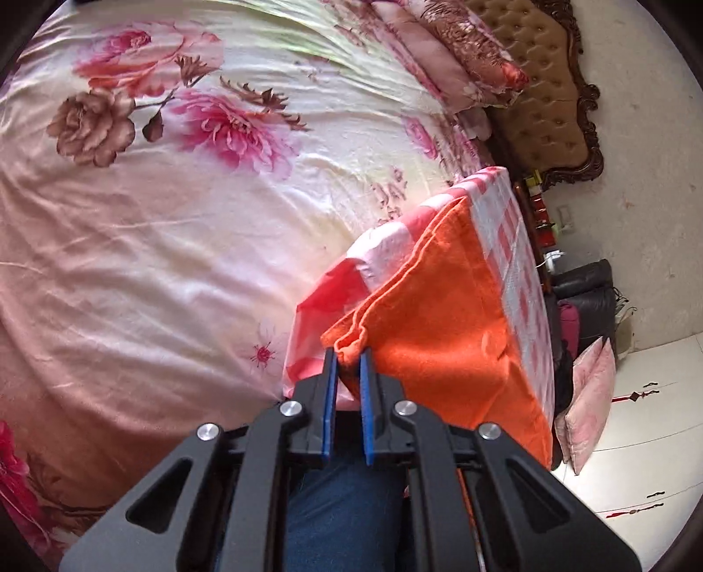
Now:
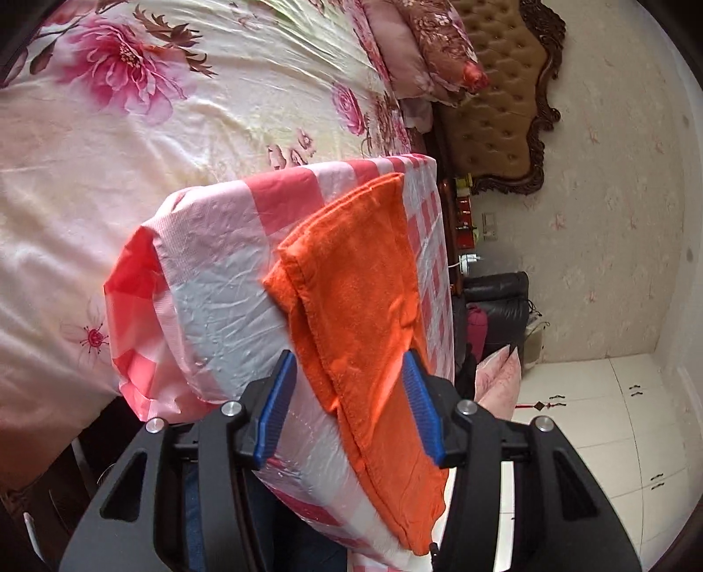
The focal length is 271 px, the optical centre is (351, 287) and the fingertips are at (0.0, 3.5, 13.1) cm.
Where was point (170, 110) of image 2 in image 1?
[289, 166]
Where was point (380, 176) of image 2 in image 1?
[472, 200]
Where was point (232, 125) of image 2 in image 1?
[339, 172]
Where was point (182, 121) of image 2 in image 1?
[301, 174]
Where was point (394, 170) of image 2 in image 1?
[479, 191]
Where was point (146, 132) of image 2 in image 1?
[277, 186]
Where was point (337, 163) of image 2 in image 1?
[443, 196]
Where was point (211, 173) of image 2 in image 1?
[336, 214]
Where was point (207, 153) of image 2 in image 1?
[328, 198]
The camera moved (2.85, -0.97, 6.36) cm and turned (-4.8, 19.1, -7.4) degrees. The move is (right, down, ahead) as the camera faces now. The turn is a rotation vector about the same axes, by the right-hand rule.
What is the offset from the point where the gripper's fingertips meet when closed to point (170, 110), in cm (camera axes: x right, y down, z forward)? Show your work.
In image 1: (289, 166)
Lens distortion: too large to triangulate
Depth ≈ 15.8 cm
Right of the camera ≈ -15.9 cm
Down from the camera ≈ -15.6 cm
From the fingertips = (right, down, depth) - fingertips = (-15.9, -15.6, 15.8) - (0.0, 3.5, 13.1) = (-15.9, -19.1, 2.7) cm
Is that point where the fingertips would close? no
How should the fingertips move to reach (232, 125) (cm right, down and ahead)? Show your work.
In image 1: (339, 172)
Lens distortion: too large to triangulate
Depth ≈ 22.6 cm
Right of the camera ≈ -12.5 cm
Down from the camera ≈ -17.0 cm
From the fingertips = (right, down, depth) - fingertips = (-12.5, -17.0, 22.6) - (0.0, 3.5, 13.1) = (-12.5, -20.5, 9.5) cm
Is that point where the fingertips would close? no
